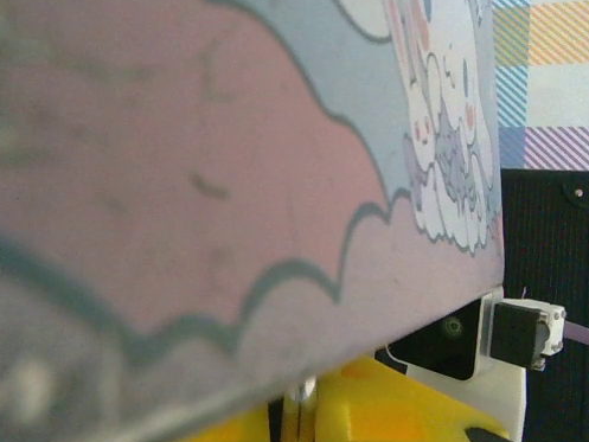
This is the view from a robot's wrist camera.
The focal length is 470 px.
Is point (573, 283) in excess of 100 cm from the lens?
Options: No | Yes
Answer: No
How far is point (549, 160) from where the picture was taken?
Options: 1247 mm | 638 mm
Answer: 638 mm
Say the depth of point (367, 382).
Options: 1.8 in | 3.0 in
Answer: 3.0 in
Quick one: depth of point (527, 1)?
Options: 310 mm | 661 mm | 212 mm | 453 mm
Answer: 661 mm
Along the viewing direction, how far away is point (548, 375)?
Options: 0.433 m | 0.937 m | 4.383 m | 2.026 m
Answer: 0.433 m
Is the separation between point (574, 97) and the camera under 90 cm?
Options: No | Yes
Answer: Yes
